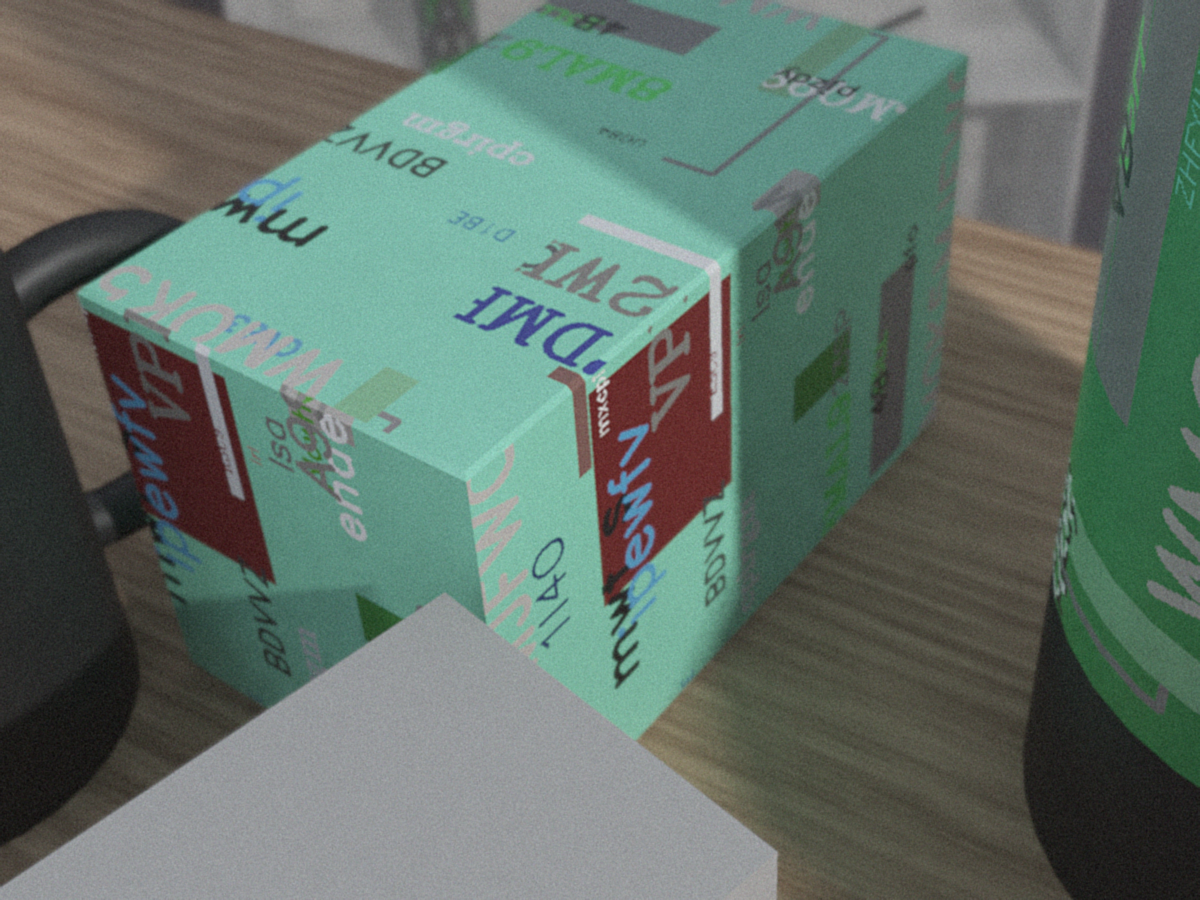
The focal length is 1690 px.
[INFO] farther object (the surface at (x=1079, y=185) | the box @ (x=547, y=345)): The surface at (x=1079, y=185).
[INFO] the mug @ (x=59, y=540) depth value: 243 mm.
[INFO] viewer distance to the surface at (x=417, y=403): 207 mm.
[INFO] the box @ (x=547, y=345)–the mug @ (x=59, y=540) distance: 81 mm.
